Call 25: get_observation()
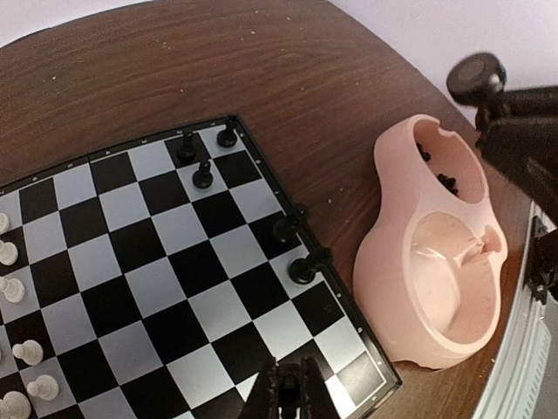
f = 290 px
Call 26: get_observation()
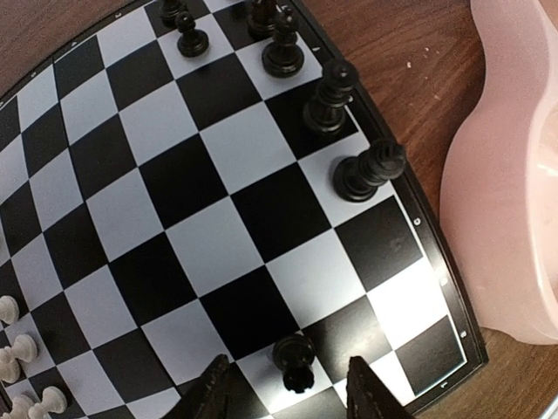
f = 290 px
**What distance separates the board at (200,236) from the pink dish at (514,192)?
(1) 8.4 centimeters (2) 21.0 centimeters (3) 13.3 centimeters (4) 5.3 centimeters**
3

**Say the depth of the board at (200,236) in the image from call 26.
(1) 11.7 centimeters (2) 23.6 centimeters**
1

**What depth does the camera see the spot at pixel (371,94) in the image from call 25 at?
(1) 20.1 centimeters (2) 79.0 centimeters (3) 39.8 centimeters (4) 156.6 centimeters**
3

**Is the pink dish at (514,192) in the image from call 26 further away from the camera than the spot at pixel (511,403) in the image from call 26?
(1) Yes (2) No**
2

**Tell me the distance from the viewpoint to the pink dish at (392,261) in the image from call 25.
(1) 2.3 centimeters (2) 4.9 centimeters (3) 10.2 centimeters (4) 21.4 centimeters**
4

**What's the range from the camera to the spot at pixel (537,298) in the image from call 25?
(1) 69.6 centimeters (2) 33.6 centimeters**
2

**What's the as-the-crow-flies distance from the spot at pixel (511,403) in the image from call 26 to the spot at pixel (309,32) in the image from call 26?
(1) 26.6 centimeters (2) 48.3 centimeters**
1

